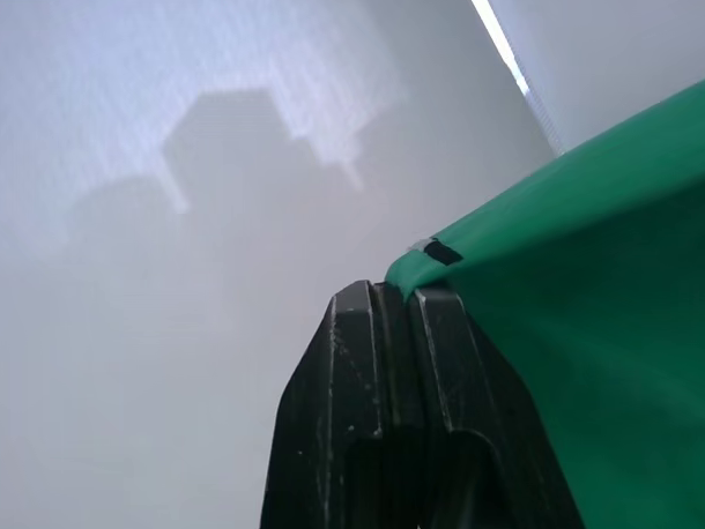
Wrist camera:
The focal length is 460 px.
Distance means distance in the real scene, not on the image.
Measured point to point, the point at (450, 296) and the point at (460, 253) are 1.2 cm apart.
The point at (533, 418) appears at a camera distance of 6.3 cm.
Comparing the point at (460, 253) and the point at (381, 369), the smaller distance from the camera belongs to the point at (381, 369).
The depth of the point at (391, 307) is 7.9 cm.
Looking through the camera, the point at (438, 489) is about 6.7 cm away.
Relative to the camera, the point at (356, 333) sits at a depth of 6.9 cm.
